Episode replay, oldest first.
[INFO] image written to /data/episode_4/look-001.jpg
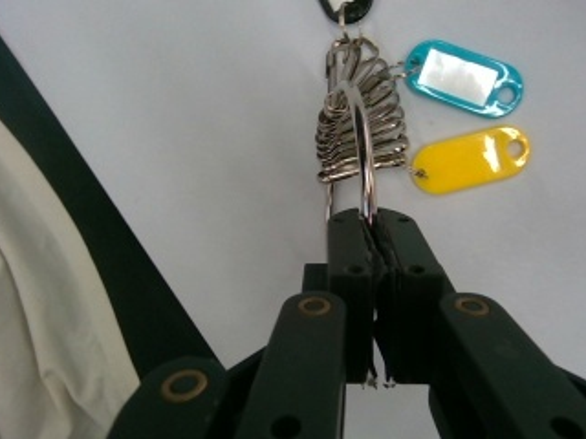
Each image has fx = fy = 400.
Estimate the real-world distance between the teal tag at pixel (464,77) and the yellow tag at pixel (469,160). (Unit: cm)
around 3.3cm
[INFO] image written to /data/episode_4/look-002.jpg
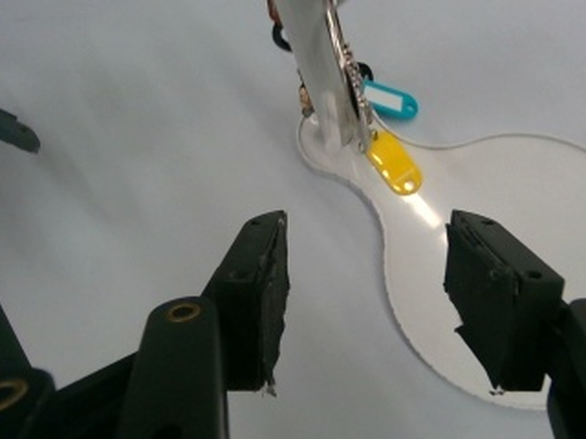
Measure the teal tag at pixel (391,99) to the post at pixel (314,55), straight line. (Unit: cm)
around 11.3cm
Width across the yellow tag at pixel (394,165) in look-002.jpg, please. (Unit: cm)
around 2.2cm
